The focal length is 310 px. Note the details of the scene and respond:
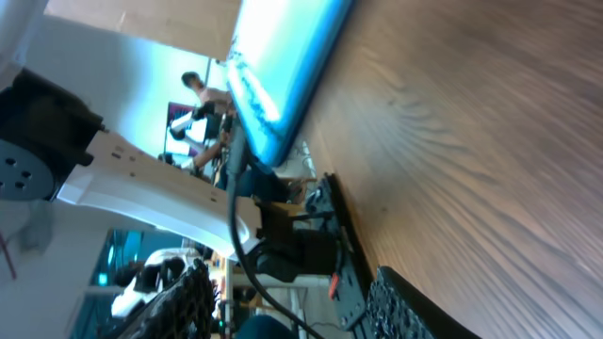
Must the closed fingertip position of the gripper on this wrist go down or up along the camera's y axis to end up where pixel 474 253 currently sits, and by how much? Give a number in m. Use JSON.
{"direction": "down", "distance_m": 0.040}

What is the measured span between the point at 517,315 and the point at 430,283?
0.291 feet

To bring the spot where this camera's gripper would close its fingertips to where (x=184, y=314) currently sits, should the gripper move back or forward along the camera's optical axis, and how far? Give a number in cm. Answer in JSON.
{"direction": "back", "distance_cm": 2.7}

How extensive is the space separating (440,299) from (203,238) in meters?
0.253

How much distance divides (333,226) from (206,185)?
21.5cm

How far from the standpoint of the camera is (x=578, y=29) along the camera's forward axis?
21.6cm

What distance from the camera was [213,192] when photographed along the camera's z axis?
0.351m

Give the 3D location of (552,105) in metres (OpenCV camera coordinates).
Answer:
(0.188, -0.046, 0.224)

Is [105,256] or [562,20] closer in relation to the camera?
[562,20]

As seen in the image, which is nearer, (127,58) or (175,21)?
(175,21)

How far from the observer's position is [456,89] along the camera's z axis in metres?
0.313

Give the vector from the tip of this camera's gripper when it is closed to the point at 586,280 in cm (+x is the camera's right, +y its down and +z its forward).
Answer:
(18.1, 3.6, 9.5)

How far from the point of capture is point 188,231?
1.086 feet

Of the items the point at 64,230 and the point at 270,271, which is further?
the point at 64,230

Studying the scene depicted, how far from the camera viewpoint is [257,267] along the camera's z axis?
377 mm

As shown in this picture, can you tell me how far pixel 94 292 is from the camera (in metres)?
4.174

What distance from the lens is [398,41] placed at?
1.403 feet

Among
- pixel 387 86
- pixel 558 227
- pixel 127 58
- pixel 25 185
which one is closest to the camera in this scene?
pixel 558 227

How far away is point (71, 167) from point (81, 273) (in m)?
5.064

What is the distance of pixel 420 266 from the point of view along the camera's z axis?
1.063 feet

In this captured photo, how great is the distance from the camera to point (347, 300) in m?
0.409

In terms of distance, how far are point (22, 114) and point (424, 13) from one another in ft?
1.422

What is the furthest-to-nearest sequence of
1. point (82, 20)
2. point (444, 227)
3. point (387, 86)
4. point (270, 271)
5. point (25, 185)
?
1. point (82, 20)
2. point (387, 86)
3. point (270, 271)
4. point (444, 227)
5. point (25, 185)

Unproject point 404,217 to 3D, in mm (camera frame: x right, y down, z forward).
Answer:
(125, 59, 360)

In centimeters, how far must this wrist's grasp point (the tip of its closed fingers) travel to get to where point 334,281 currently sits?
36.8

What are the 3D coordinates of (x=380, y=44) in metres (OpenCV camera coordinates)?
(0.127, -0.192, 0.474)

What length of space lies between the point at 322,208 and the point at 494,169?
299mm
